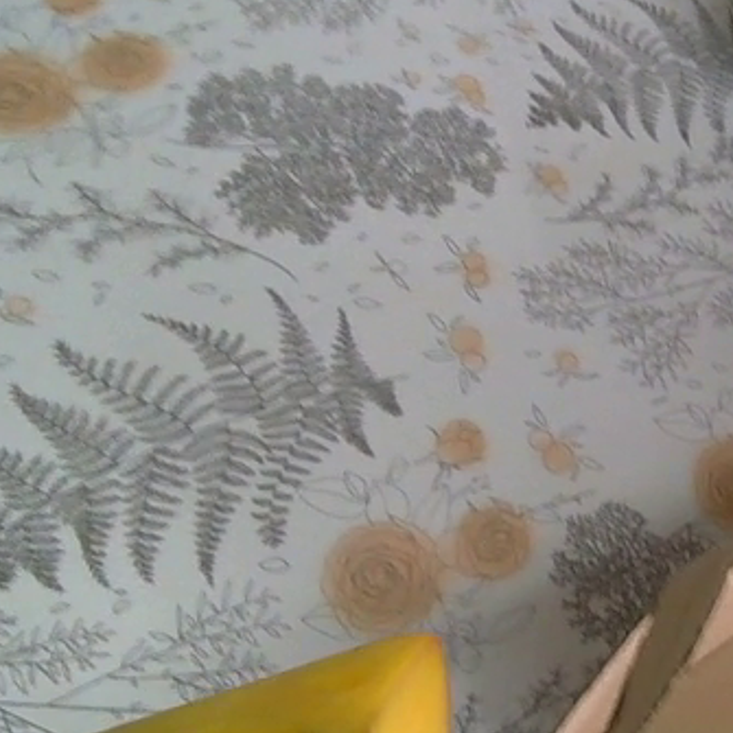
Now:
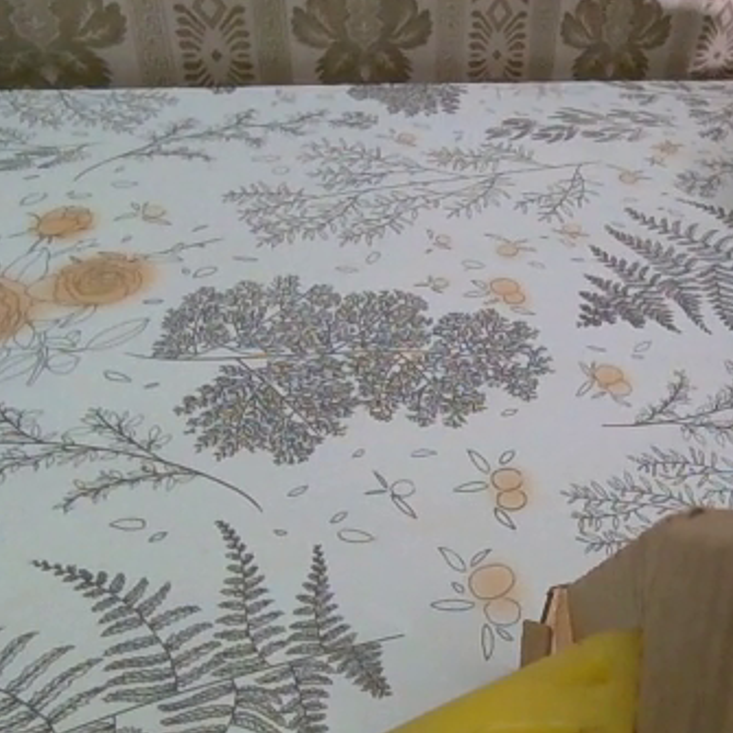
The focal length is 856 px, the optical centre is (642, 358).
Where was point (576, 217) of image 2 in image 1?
[527, 10]
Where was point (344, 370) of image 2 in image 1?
[342, 162]
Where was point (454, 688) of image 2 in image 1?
[443, 411]
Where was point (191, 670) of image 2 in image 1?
[270, 394]
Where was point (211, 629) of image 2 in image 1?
[277, 367]
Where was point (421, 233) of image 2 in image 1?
[392, 21]
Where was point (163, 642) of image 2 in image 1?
[247, 375]
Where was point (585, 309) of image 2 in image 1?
[533, 110]
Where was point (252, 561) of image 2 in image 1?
[296, 319]
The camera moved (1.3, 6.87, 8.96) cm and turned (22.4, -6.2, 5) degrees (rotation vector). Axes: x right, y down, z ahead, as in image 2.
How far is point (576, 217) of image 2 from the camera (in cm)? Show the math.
In image 1: (527, 10)
Lens distortion: small
With the camera's turn undone = (527, 10) rotated by (-22.4, 6.2, -5) degrees = (613, 370)
Disparity in y = 370 - 217 = 153 px
Pixels from centre = 370 - 358 = 12 px
Depth = (focal length * move down - pixels from centre * move ahead) / disparity = (856 * 6.87 - 12 * 8.96) / 153 = (5880.72 - 107.52) / 153 = 5773.2 / 153 = 37.7 cm
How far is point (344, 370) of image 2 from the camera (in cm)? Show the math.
In image 1: (342, 162)
Lens distortion: small
With the camera's turn undone = (342, 162) rotated by (-22.4, 6.2, -5) degrees = (444, 524)
Disparity in y = 524 - 370 = 154 px
Pixels from centre = 524 - 358 = 166 px
Depth = (focal length * move down - pixels from centre * move ahead) / disparity = (856 * 6.87 - 166 * 8.96) / 154 = (5880.72 - 1487.36) / 154 = 4393.36 / 154 = 28.5 cm
